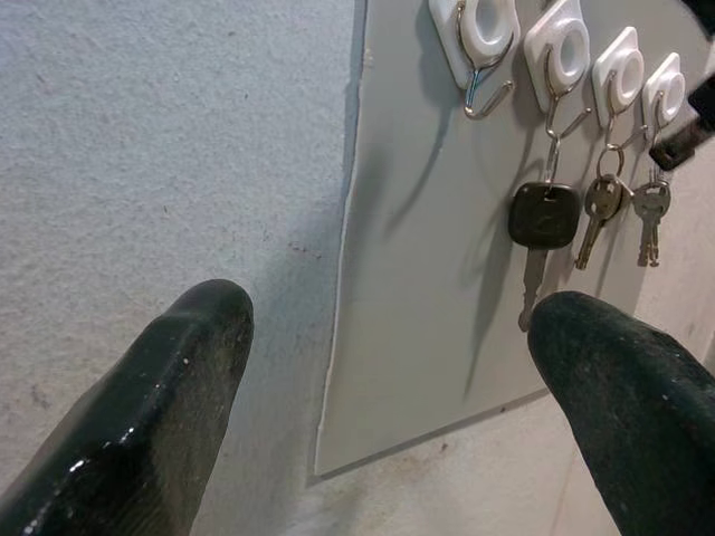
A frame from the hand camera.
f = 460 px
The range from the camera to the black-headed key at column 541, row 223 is 0.22 metres.
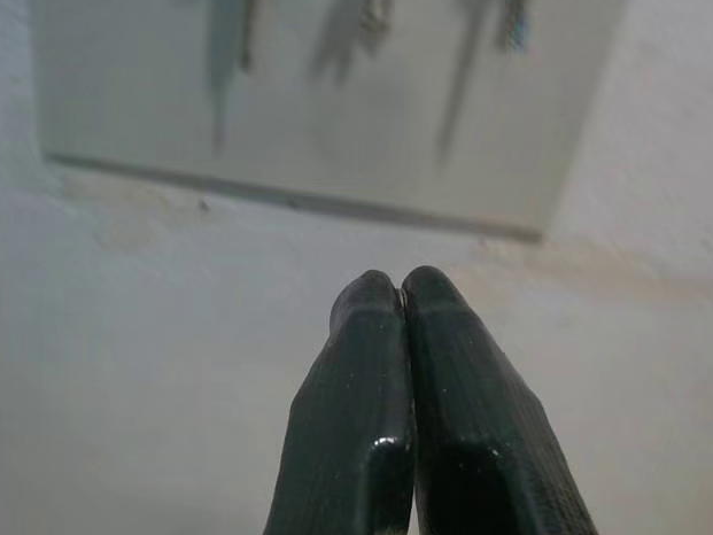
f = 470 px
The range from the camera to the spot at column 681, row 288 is 0.28 metres.
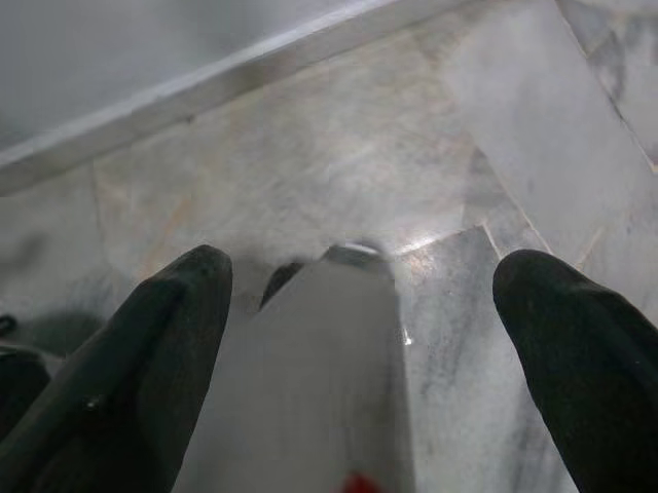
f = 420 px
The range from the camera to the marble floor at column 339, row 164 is 0.64 metres.
